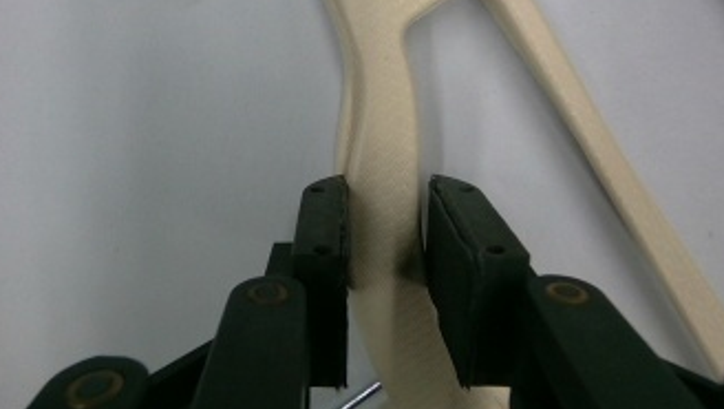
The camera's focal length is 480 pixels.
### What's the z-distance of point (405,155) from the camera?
89 millimeters

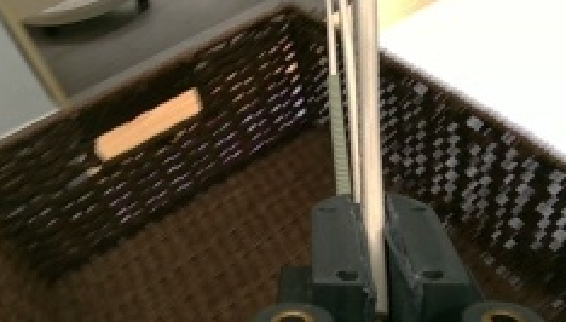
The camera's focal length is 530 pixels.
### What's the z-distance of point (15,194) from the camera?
347 millimeters

